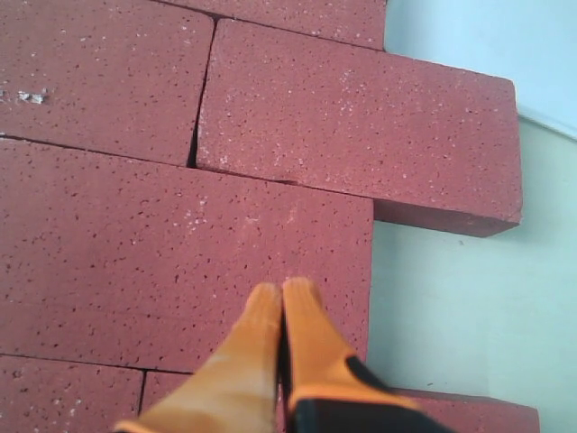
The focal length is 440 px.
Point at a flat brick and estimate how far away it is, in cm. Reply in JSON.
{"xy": [181, 244], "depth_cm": 26.9}
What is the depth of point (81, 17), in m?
0.301
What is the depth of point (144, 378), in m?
0.244
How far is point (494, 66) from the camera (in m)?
0.415
